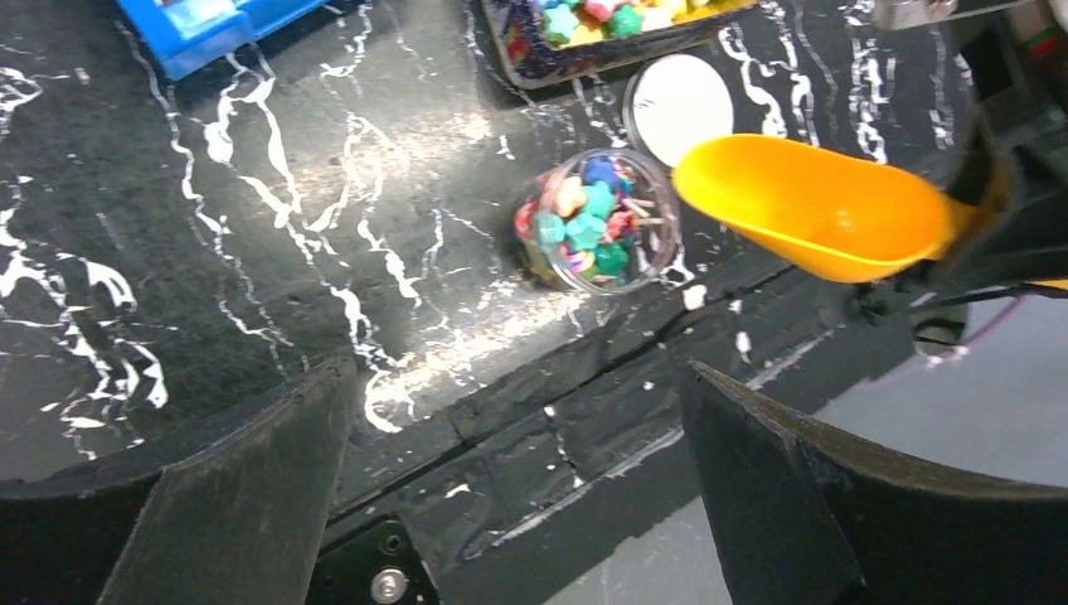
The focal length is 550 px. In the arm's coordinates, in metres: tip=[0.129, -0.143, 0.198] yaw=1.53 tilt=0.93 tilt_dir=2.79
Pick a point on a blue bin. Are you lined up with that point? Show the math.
Blue bin: at (194, 30)
Where the gripper would land, going straight down: (398, 336)
Gap right in the image ≈ -0.097 m
Gap up in the image ≈ 0.135 m
Image right, in the arm's axes = (cos(yaw), sin(yaw)) = (cos(1.53), sin(1.53)) = (0.041, 0.999)
Image up, in the arm's axes = (-sin(yaw), cos(yaw)) = (-0.999, 0.041)
Move = gap right × image right + gap up × image up = -0.097 × (0.041, 0.999) + 0.135 × (-0.999, 0.041) = (-0.139, -0.091) m
Target = tip + move = (0.129, -0.143) + (-0.139, -0.091) = (-0.010, -0.234) m
Length of the move = √((-0.139)² + (-0.091)²) = 0.166 m
Lined up (within 0.02 m)? 0.166 ≥ 0.02, so no
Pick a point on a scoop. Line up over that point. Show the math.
Scoop: at (843, 213)
Where the gripper would land, going straight down: (398, 336)
Gap right in the image ≈ 0.198 m
Gap up in the image ≈ 0.064 m
Image right, in the arm's axes = (cos(yaw), sin(yaw)) = (cos(1.53), sin(1.53)) = (0.041, 0.999)
Image up, in the arm's axes = (-sin(yaw), cos(yaw)) = (-0.999, 0.041)
Move = gap right × image right + gap up × image up = 0.198 × (0.041, 0.999) + 0.064 × (-0.999, 0.041) = (-0.056, 0.200) m
Target = tip + move = (0.129, -0.143) + (-0.056, 0.200) = (0.073, 0.057) m
Length of the move = √((-0.056)² + 0.200²) = 0.208 m
Lined up to begin with (within 0.02 m)? 0.208 ≥ 0.02, so no
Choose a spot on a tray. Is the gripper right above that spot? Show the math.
Tray: at (539, 63)
Where the gripper would land, going straight down: (398, 336)
Gap right in the image ≈ 0.072 m
Gap up in the image ≈ 0.156 m
Image right, in the arm's axes = (cos(yaw), sin(yaw)) = (cos(1.53), sin(1.53)) = (0.041, 0.999)
Image up, in the arm's axes = (-sin(yaw), cos(yaw)) = (-0.999, 0.041)
Move = gap right × image right + gap up × image up = 0.072 × (0.041, 0.999) + 0.156 × (-0.999, 0.041) = (-0.153, 0.078) m
Target = tip + move = (0.129, -0.143) + (-0.153, 0.078) = (-0.024, -0.065) m
Length of the move = √((-0.153)² + 0.078²) = 0.172 m
Lined up (within 0.02 m)? 0.172 ≥ 0.02, so no
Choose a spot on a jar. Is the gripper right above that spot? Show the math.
Jar: at (598, 240)
Where the gripper would land, going straight down: (398, 336)
Gap right in the image ≈ 0.104 m
Gap up in the image ≈ 0.055 m
Image right, in the arm's axes = (cos(yaw), sin(yaw)) = (cos(1.53), sin(1.53)) = (0.041, 0.999)
Image up, in the arm's axes = (-sin(yaw), cos(yaw)) = (-0.999, 0.041)
Move = gap right × image right + gap up × image up = 0.104 × (0.041, 0.999) + 0.055 × (-0.999, 0.041) = (-0.051, 0.106) m
Target = tip + move = (0.129, -0.143) + (-0.051, 0.106) = (0.078, -0.037) m
Length of the move = √((-0.051)² + 0.106²) = 0.118 m
Lined up (within 0.02 m)? 0.118 ≥ 0.02, so no
